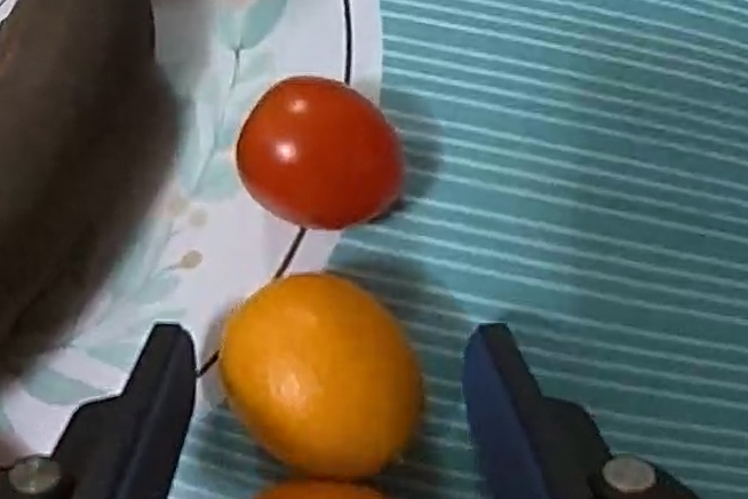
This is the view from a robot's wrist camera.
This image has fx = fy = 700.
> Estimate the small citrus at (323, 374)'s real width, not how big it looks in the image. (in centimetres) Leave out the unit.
3.0
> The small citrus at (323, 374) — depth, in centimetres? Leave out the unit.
10.3
